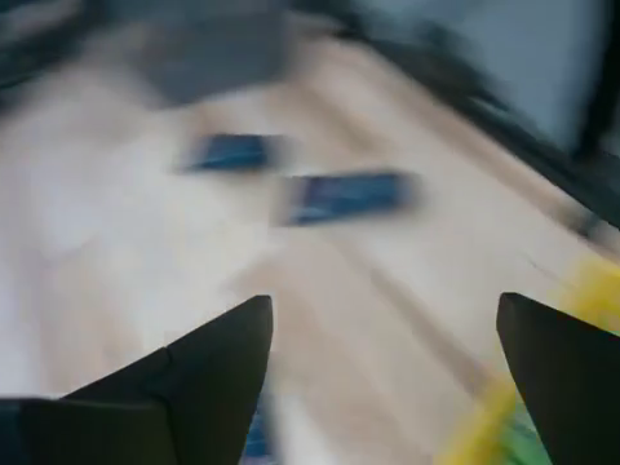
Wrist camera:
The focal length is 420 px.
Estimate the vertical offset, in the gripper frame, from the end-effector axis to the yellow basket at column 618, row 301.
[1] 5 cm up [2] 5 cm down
[2] 5 cm down
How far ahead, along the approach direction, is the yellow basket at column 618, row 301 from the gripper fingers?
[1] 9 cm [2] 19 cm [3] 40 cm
[1] 9 cm
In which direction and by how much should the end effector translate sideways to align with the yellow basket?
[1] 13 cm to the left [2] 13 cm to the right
[2] 13 cm to the right
